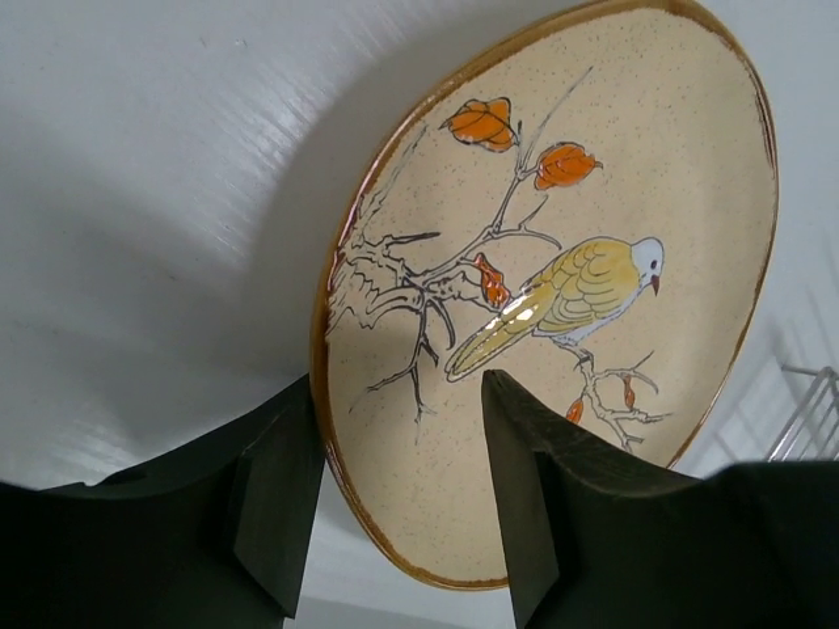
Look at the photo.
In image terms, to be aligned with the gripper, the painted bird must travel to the left.
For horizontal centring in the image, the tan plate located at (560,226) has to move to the left.
